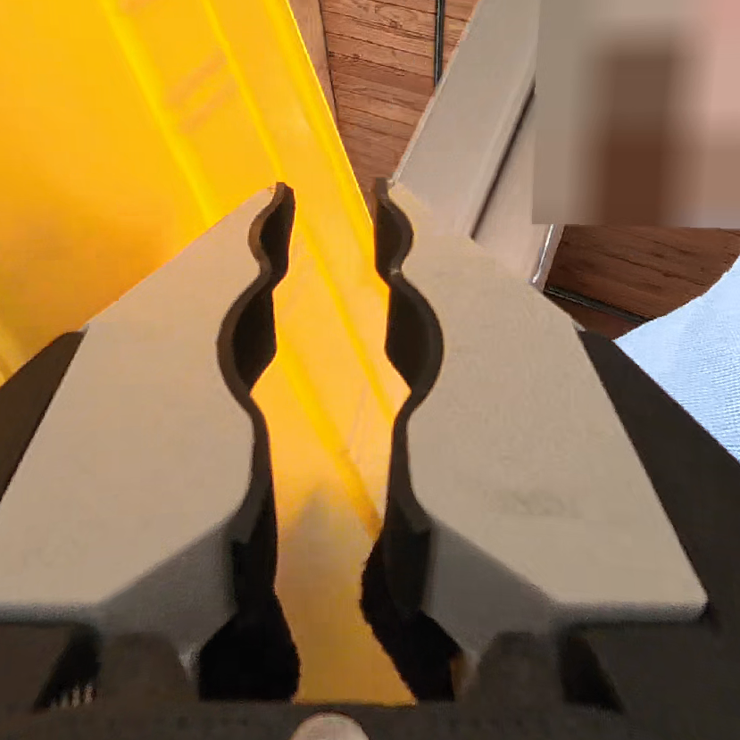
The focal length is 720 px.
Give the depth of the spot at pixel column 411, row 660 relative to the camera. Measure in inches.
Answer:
It's 7.9 inches away.
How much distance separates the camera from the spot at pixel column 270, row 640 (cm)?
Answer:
Somewhere near 16.6 centimeters.
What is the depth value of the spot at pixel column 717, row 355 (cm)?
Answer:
Somewhere near 28.9 centimeters.
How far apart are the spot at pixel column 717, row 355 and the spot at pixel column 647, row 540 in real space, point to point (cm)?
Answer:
I'd say 24.3 centimeters.
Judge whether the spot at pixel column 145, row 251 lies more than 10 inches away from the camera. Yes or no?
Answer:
No
